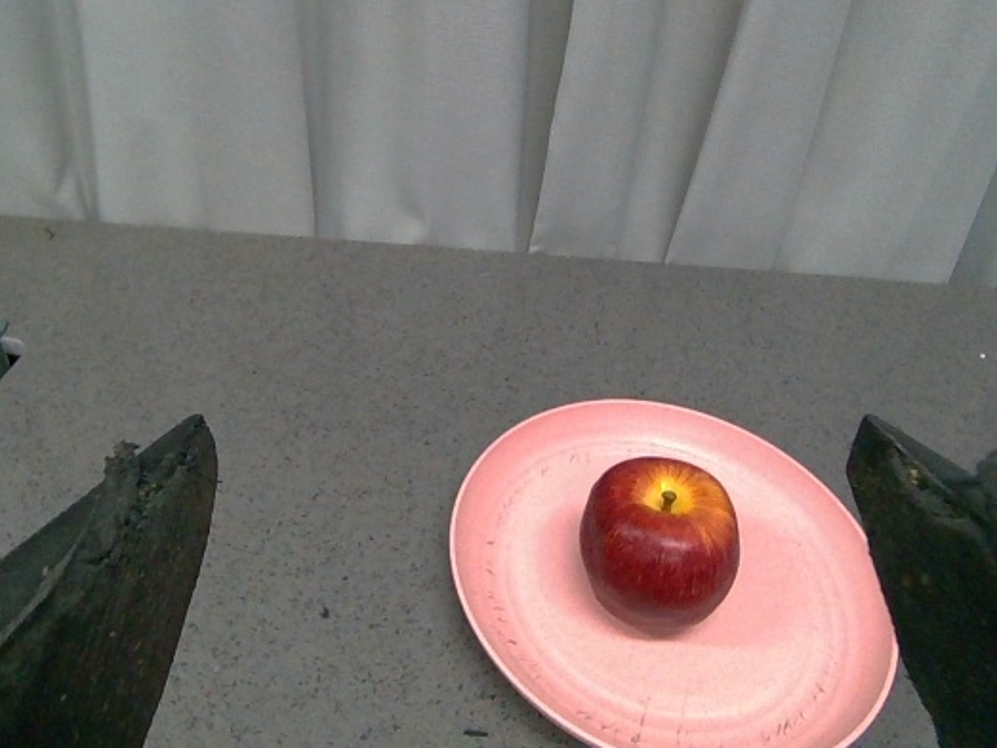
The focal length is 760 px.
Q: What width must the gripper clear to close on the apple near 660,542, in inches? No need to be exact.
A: about 3 inches
